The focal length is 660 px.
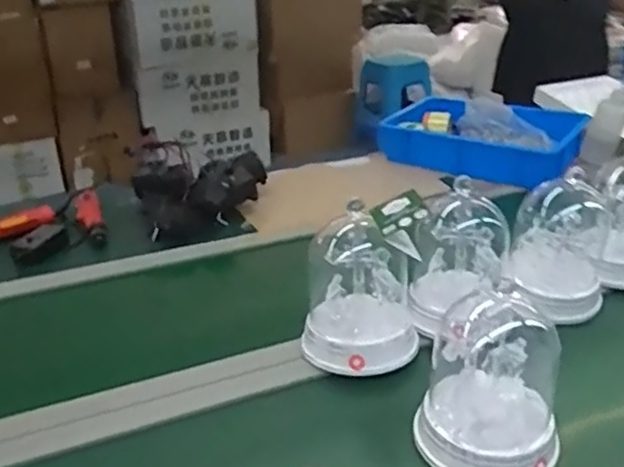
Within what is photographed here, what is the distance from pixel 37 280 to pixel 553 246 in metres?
0.807

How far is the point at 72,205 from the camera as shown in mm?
1292

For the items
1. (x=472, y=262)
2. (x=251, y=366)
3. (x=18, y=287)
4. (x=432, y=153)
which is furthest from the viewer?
(x=432, y=153)

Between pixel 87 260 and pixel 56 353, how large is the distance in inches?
6.75

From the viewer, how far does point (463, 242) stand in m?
0.942

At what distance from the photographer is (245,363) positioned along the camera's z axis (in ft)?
2.847

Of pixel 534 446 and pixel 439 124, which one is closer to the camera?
pixel 534 446

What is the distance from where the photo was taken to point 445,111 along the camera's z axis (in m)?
1.592

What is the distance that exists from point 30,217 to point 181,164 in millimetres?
306

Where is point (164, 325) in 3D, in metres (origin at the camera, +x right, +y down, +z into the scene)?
(-0.274, 0.171, 1.231)

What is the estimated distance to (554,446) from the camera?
0.705 meters

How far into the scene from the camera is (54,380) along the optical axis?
1192 mm

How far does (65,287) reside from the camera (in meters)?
1.098

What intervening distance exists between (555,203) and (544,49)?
132.0cm

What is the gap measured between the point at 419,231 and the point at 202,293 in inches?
19.11

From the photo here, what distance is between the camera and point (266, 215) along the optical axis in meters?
1.288

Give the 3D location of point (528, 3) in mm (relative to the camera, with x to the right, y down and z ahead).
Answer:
(648, -689, 1978)

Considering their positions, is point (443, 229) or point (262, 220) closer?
point (443, 229)

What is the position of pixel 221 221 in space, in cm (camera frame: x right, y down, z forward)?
(-17.3, -2.3, 125.7)

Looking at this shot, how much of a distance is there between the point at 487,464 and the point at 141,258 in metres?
0.691

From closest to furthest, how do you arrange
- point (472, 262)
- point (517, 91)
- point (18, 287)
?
1. point (472, 262)
2. point (18, 287)
3. point (517, 91)

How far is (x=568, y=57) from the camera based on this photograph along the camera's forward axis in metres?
2.089

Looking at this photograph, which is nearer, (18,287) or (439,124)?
(18,287)
